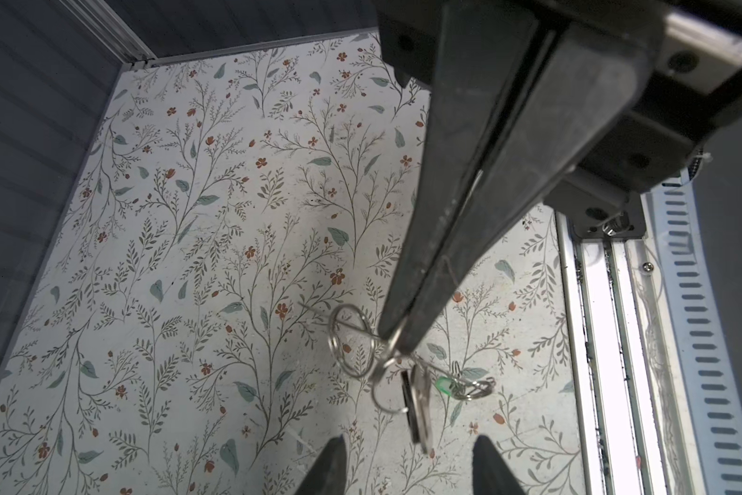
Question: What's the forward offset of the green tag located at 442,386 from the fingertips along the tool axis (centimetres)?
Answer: Approximately 17.4 cm.

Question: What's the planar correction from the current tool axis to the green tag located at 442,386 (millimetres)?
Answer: Go 39 mm to the right and 149 mm down.

